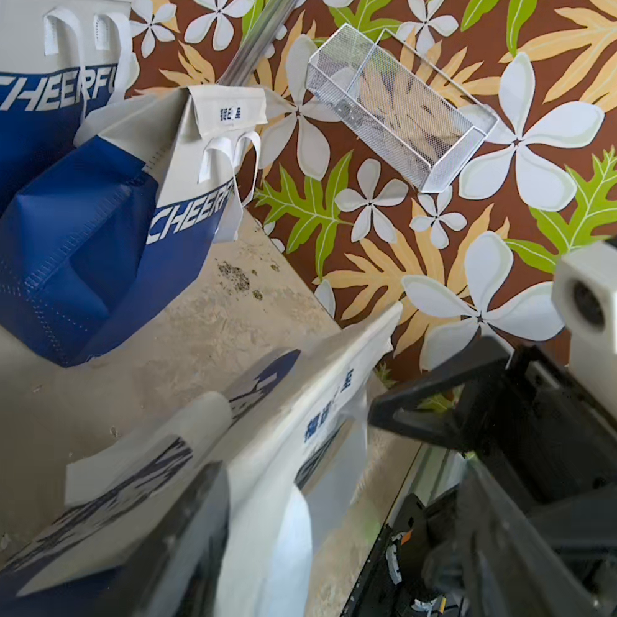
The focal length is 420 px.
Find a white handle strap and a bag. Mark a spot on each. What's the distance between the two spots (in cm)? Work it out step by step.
White handle strap: at (59, 13), depth ≈ 32.8 cm
Bag: at (101, 238), depth ≈ 34.4 cm
Difference across the image ≈ 16.6 cm
Depth difference = 34.4 - 32.8 = 1.6 cm
Straight-line distance = √(difference across the image² + depth difference²) = √(16.6² + 1.6²) = 16.7 cm
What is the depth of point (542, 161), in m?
0.648
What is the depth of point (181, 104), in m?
0.298
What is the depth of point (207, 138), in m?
0.331
